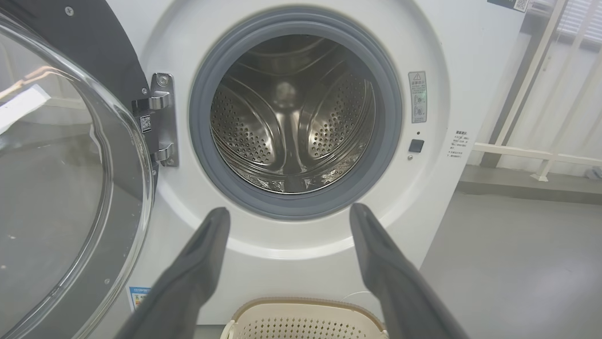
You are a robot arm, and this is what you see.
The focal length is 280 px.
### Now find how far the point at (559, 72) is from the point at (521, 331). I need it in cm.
114.7

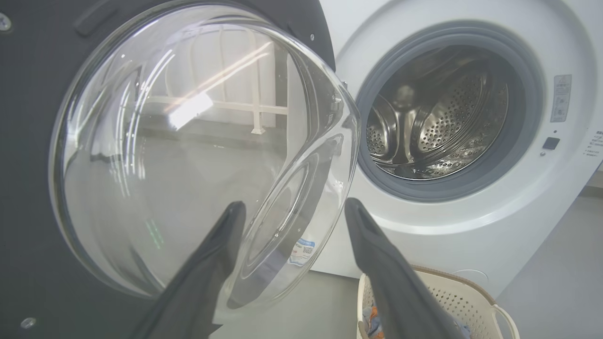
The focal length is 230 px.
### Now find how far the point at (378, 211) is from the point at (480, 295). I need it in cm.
27.9

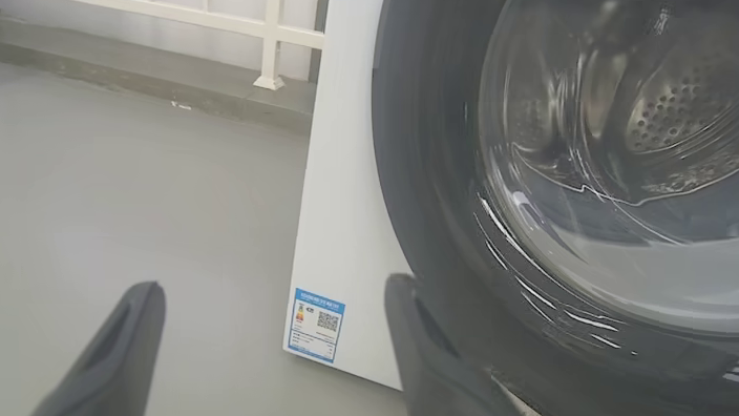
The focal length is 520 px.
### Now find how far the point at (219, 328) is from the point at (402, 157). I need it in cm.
40.6

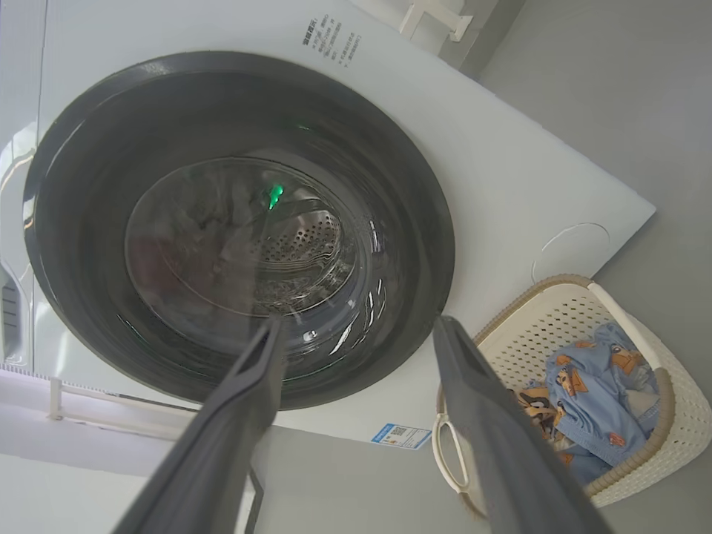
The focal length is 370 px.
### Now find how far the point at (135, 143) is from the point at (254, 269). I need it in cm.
20.5

